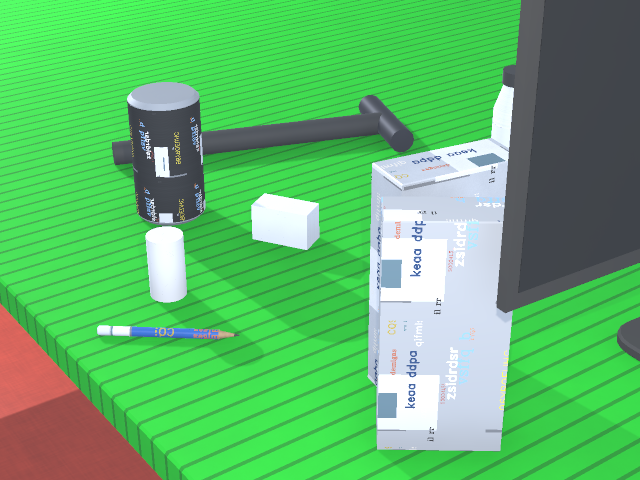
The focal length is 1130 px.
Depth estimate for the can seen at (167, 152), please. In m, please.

1.026 m

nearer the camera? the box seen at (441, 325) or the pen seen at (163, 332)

The box

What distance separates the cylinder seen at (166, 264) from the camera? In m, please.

0.923 m

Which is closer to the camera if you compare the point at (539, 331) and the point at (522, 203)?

The point at (522, 203)

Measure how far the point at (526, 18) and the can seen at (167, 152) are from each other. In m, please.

0.506 m

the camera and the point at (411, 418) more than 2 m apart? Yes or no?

No

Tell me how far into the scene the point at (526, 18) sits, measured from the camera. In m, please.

0.585 m

